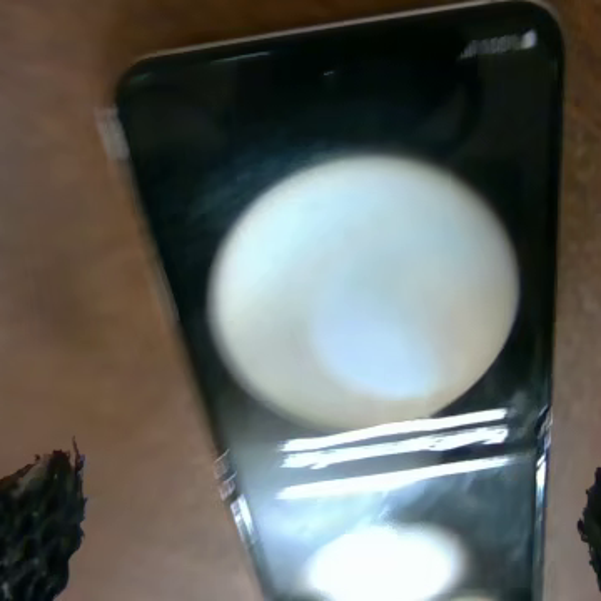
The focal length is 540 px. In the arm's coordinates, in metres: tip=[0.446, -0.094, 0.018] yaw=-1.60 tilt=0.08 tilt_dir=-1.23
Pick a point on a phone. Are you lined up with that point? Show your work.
Phone: pixel (361, 318)
Going straight down, the gripper lands at: (332, 419)
Gap right in the image ≈ 0.005 m
Gap up in the image ≈ 0.024 m
Image right, in the arm's axes = (cos(yaw), sin(yaw)) = (cos(-1.60), sin(-1.60)) = (-0.029, -1.000)
Image up, in the arm's axes = (-sin(yaw), cos(yaw)) = (1.000, -0.029)
Move = gap right × image right + gap up × image up = 0.005 × (-0.029, -1.000) + 0.024 × (1.000, -0.029) = (0.024, -0.006) m
New position = tip + move = (0.446, -0.094) + (0.024, -0.006) = (0.470, -0.100) m
Length of the move = √(0.024² + (-0.006)²) = 0.025 m
Lined up (within 0.02 m)? 0.025 ≥ 0.02, so no
